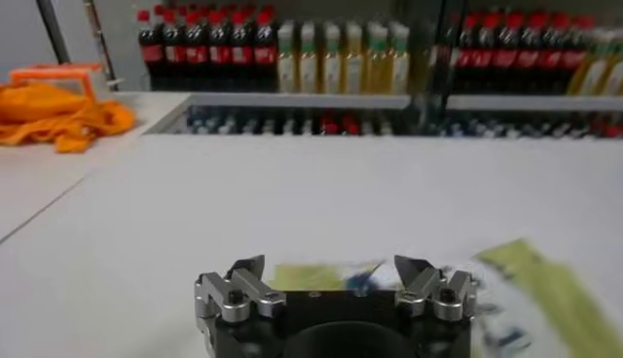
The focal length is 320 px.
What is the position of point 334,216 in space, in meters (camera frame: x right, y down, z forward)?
(0.024, 0.041, 0.381)

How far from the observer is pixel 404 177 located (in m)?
0.460

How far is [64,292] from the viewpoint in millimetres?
277

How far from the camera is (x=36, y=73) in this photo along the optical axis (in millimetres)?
637

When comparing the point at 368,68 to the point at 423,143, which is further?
the point at 368,68

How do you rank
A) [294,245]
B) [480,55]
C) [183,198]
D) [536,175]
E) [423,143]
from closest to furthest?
[294,245] < [183,198] < [536,175] < [423,143] < [480,55]

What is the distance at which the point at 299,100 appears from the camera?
103.4 cm

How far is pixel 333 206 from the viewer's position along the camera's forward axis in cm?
39.8

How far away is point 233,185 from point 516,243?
0.347 meters

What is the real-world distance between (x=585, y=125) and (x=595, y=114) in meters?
0.071

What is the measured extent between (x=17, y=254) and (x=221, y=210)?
200 mm

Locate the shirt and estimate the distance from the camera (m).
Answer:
[545, 291], 0.286 m

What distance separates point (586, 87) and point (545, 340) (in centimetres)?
114.3

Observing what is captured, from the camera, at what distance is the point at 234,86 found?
1.035 metres

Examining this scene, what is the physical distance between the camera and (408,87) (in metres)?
1.029

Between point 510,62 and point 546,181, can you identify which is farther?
point 510,62

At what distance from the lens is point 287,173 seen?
465 millimetres

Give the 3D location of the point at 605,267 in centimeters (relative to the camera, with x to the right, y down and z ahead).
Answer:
(29.4, 8.6, 31.9)
